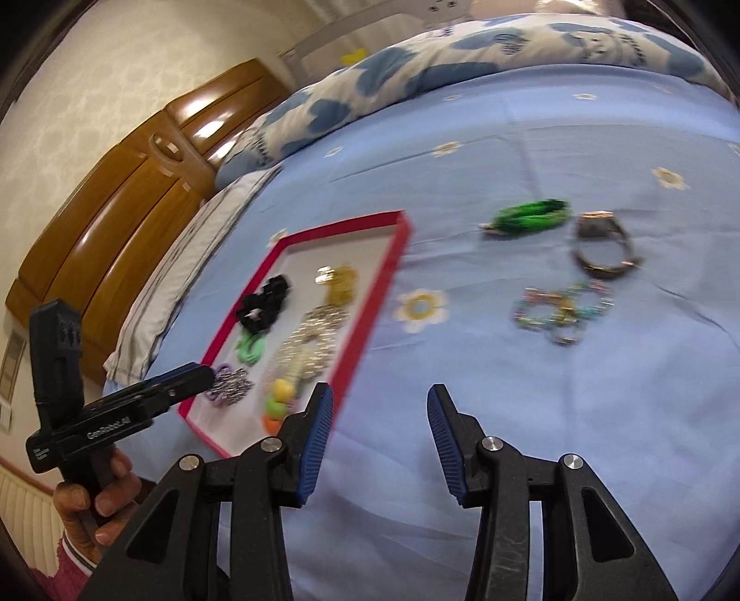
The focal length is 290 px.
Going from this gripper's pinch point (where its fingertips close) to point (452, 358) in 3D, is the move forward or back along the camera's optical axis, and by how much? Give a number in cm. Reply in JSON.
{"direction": "forward", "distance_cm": 6.4}

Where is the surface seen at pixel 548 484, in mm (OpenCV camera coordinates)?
(51, 49, 62)

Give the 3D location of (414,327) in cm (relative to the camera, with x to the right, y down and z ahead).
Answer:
(3.0, 0.7, 22.4)

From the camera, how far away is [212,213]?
0.66 meters

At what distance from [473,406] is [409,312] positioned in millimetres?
98

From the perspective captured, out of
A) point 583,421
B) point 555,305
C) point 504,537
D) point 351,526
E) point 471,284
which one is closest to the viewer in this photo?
point 504,537

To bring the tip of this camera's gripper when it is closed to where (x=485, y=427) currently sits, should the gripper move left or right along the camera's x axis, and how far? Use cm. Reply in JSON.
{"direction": "right", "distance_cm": 6.5}

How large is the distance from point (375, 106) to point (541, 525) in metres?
0.93

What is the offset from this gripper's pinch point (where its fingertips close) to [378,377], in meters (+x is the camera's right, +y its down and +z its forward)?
(0.001, 0.008, 0.083)

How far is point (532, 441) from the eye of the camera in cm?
13.4

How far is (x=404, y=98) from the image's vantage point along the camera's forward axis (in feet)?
2.13

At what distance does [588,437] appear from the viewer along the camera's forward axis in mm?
117

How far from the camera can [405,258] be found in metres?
0.28

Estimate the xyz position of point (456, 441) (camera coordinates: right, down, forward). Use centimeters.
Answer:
(2.5, 3.8, 7.9)

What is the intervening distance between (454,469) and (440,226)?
25.4 cm

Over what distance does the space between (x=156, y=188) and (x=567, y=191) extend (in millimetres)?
1217

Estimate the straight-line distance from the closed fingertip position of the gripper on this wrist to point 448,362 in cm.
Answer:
8.1

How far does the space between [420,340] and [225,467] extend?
167 millimetres

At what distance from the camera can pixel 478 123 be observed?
384mm

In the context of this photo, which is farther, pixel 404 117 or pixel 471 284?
pixel 404 117

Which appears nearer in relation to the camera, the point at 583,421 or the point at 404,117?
the point at 583,421

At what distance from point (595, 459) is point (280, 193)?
2.377 ft

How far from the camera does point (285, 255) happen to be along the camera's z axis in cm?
40.6

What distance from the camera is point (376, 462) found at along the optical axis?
0.560ft

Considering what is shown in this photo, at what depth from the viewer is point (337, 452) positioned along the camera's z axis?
7.36 inches

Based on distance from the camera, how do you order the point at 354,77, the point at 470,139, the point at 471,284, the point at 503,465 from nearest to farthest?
1. the point at 503,465
2. the point at 471,284
3. the point at 470,139
4. the point at 354,77

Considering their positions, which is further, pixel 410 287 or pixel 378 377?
pixel 410 287
